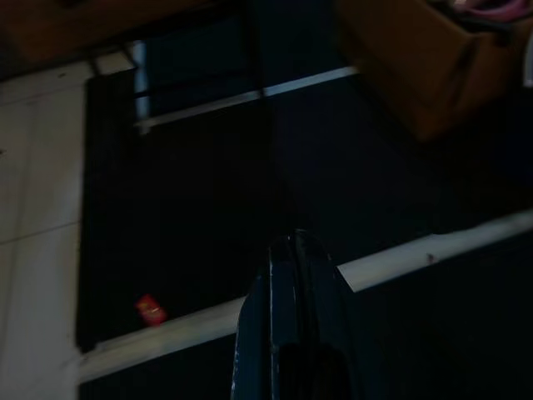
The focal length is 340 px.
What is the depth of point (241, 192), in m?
0.86
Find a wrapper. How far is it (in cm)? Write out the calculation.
Position in the image: (150, 309)
Edge pixels: (141, 297), (159, 323)
Size in pixels = sqrt((159 - 141)^2 + (323 - 297)^2) = 32 px
Actual size ≈ 7.3 cm
Distance = focal length * actual size / size in pixels = 340 * 7.3 / 32 = 77.6 cm
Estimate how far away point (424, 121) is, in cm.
81.1
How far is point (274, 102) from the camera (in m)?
1.00
